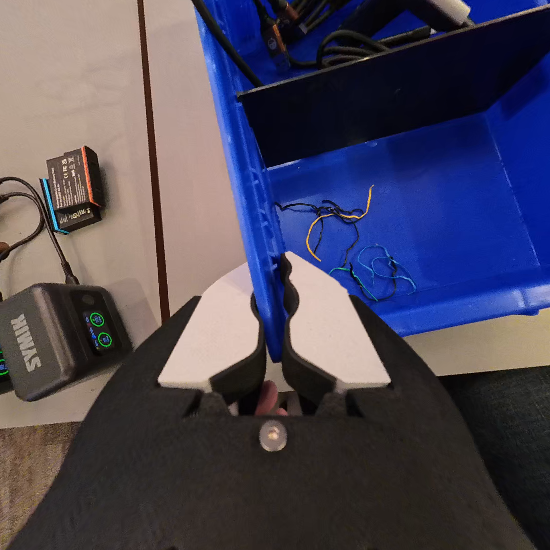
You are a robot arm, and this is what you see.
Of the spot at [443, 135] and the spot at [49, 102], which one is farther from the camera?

The spot at [49, 102]

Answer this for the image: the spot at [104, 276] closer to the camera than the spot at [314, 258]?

Nope

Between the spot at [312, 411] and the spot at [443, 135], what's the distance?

245 mm

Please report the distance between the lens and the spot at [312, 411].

180 mm

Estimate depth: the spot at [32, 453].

898 mm

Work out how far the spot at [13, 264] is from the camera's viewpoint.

229 mm

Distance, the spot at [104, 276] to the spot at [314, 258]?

197 mm

